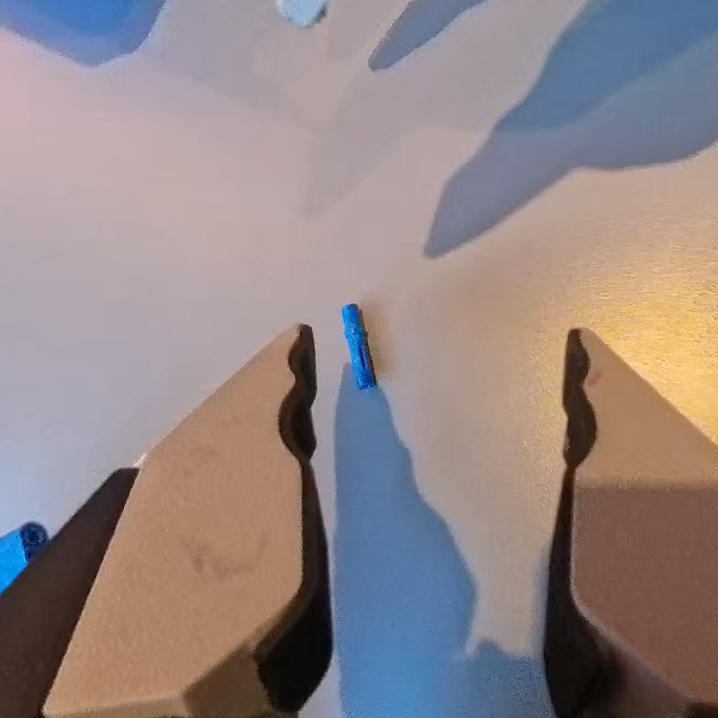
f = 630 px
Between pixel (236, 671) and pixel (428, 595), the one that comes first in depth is pixel (236, 671).
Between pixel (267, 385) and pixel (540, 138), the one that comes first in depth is pixel (267, 385).
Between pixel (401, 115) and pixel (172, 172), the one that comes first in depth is pixel (401, 115).
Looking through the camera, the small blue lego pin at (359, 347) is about 0.176 metres away.
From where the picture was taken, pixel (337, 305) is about 0.187 metres away.
